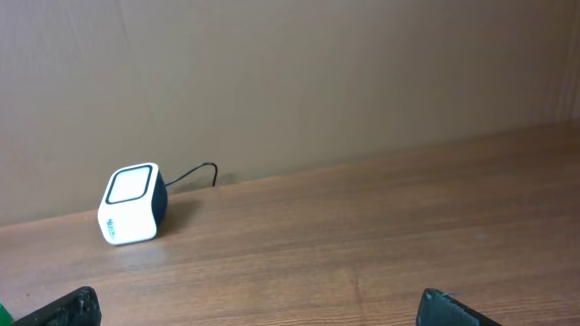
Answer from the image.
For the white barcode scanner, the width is 10.9 centimetres.
